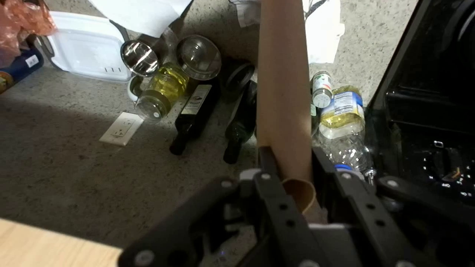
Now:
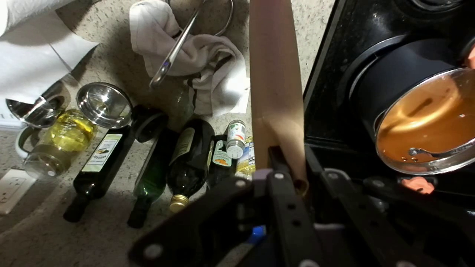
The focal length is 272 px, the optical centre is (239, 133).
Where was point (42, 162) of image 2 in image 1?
[150, 103]
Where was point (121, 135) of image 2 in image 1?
[210, 85]
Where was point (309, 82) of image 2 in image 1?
[409, 24]
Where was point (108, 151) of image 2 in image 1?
[201, 98]
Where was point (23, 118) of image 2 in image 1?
[132, 68]
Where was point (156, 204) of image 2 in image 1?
[245, 147]
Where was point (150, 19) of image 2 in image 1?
out of view
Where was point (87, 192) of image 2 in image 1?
[187, 130]
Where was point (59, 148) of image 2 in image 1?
[162, 93]
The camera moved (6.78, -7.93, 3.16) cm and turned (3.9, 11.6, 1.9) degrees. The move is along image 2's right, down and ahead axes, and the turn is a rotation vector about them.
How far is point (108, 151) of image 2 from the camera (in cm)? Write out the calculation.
Same point in image 1: (201, 98)
Lens distortion: small
With the camera's turn undone = (201, 98) rotated by (-3.9, -11.6, -1.9) degrees = (142, 118)
Parallax in x = 142 − 108 = 34 px
Pixels from centre = 142 − 239 = -97 px
Depth = (focal length × move right − pixels from centre × move ahead) ÷ parallax = (272 × 6.78 − (-97) × 3.16) ÷ 34 = (1844.16 − (-306.52)) ÷ 34 = 2150.68 ÷ 34 = 63.3 cm
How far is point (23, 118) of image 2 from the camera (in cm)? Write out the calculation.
Same point in image 1: (132, 68)
Lens distortion: small
With the camera's turn undone = (132, 68) rotated by (-3.9, -11.6, -1.9) degrees = (62, 86)
Parallax in x = 62 − 23 = 39 px
Pixels from centre = 62 − 239 = -177 px
Depth = (focal length × move right − pixels from centre × move ahead) ÷ parallax = (272 × 6.78 − (-177) × 3.16) ÷ 39 = (1844.16 − (-559.32)) ÷ 39 = 2403.48 ÷ 39 = 61.6 cm
